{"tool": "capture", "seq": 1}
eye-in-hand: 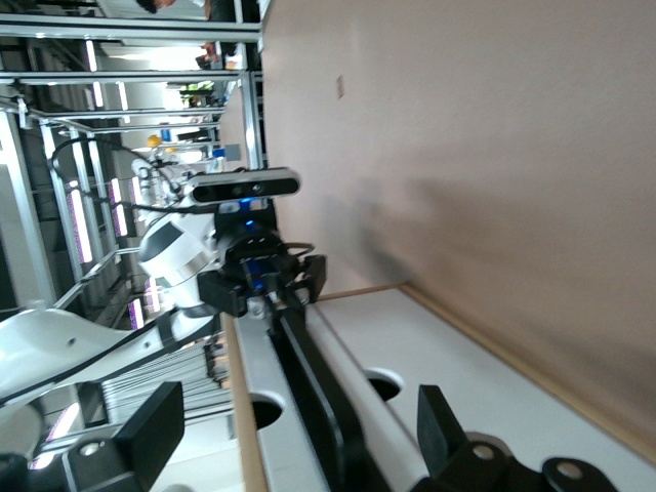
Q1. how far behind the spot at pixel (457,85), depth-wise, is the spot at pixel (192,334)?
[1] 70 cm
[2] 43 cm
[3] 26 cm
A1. 3

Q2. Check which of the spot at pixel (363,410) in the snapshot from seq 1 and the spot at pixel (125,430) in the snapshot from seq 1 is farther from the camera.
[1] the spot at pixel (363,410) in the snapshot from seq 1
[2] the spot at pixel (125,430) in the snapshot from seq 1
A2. 1

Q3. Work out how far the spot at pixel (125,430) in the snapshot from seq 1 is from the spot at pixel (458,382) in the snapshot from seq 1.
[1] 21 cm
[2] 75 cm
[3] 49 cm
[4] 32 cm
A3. 1

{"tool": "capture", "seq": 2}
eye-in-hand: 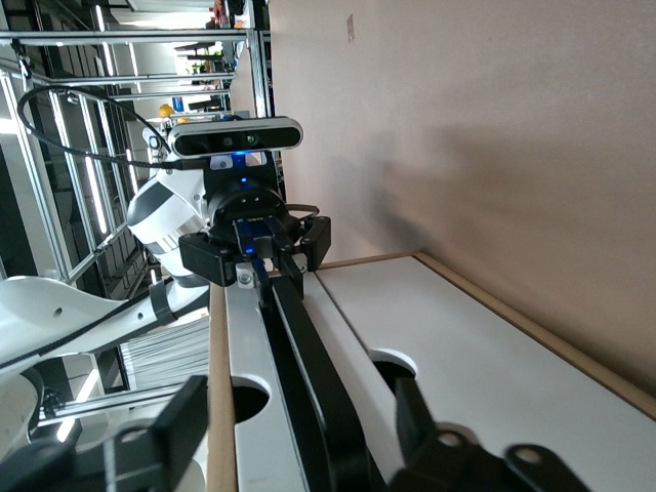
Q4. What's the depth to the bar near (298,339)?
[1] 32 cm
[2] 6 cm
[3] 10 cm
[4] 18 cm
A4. 4

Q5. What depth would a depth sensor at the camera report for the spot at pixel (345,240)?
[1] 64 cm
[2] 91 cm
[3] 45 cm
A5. 1

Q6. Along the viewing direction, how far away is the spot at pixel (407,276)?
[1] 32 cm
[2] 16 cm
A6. 1

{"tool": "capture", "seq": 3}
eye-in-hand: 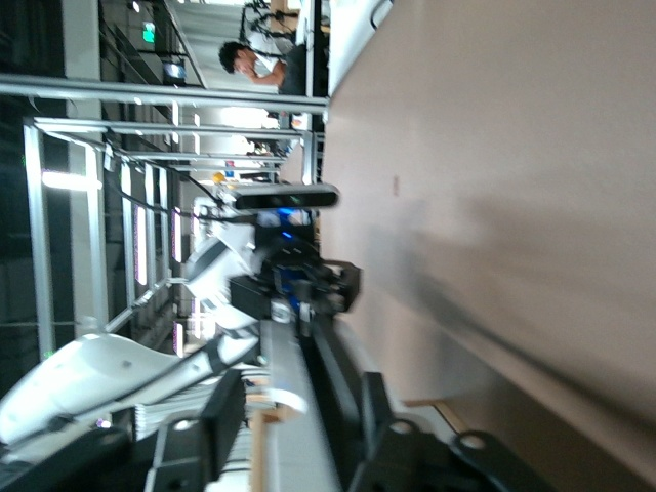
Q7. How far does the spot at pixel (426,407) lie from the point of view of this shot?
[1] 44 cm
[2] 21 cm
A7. 1

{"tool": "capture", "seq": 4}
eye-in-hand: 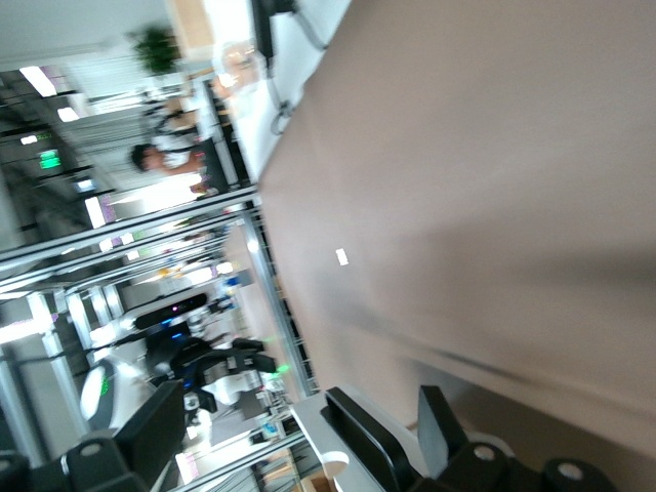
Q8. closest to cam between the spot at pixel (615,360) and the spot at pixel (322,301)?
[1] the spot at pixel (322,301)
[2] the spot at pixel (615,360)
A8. 2

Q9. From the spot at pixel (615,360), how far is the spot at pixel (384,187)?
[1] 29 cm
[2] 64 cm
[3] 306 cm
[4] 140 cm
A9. 1

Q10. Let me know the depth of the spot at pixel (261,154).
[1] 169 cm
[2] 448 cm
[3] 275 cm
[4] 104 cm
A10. 4

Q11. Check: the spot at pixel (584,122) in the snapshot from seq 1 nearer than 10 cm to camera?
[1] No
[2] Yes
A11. 1

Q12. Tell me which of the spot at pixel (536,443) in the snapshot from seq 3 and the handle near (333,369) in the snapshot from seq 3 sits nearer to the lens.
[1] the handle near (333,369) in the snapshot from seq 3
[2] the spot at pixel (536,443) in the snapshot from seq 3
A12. 1

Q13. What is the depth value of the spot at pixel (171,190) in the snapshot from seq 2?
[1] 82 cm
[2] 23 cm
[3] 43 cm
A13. 3

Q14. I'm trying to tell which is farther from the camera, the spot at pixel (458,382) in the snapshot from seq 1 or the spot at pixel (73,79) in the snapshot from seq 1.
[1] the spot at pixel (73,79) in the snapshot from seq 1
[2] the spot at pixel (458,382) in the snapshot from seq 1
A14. 1

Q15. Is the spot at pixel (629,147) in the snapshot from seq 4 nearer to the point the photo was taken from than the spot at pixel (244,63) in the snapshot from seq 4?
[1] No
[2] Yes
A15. 2

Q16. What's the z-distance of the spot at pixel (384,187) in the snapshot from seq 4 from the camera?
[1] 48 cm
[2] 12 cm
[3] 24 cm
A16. 1

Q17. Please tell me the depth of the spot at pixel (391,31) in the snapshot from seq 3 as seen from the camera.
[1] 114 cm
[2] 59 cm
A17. 2

